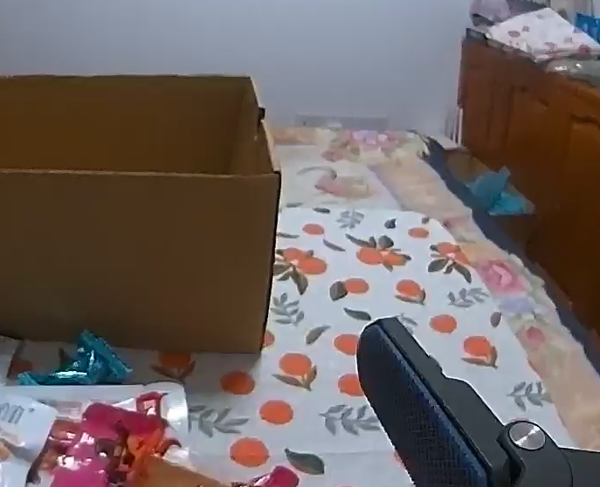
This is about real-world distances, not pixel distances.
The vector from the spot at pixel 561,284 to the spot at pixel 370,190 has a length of 855 mm.
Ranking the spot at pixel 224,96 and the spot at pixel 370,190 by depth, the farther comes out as the spot at pixel 370,190.
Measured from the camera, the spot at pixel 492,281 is 955 mm away.
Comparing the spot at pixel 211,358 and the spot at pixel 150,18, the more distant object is the spot at pixel 150,18.
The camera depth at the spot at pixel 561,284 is 1647 mm.
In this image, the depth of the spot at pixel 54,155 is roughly 478 mm.
